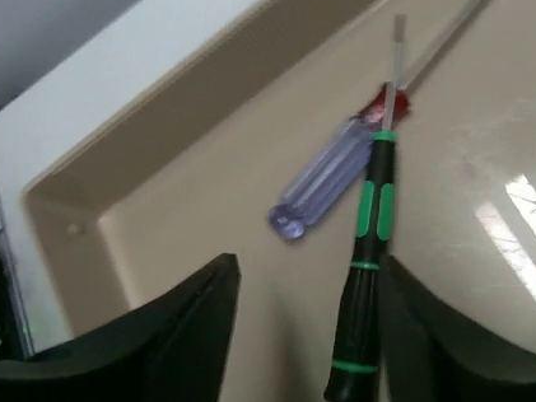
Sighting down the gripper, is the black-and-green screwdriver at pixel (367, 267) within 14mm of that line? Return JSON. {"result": false}
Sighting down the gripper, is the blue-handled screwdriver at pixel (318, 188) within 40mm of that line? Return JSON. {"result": true}
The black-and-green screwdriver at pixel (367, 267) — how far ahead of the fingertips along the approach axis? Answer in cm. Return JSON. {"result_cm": 1.4}
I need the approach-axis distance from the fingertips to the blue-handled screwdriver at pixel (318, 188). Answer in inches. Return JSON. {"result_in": 1.8}
